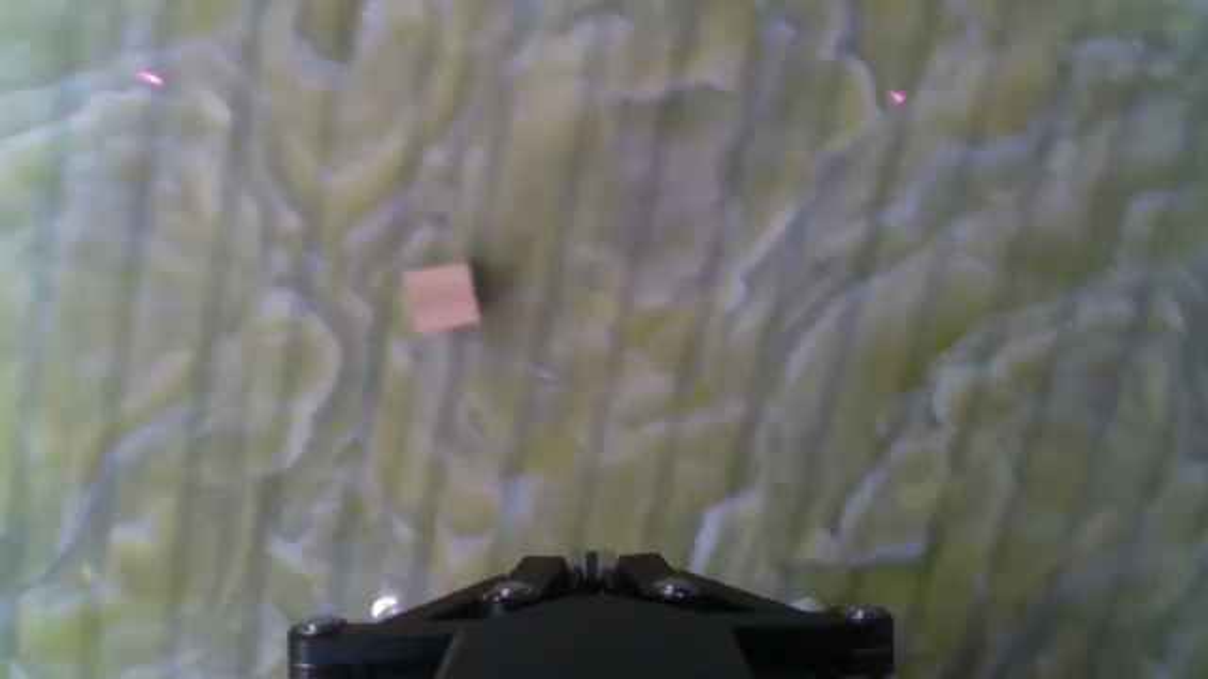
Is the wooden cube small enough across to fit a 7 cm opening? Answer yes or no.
yes
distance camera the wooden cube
40.9 cm
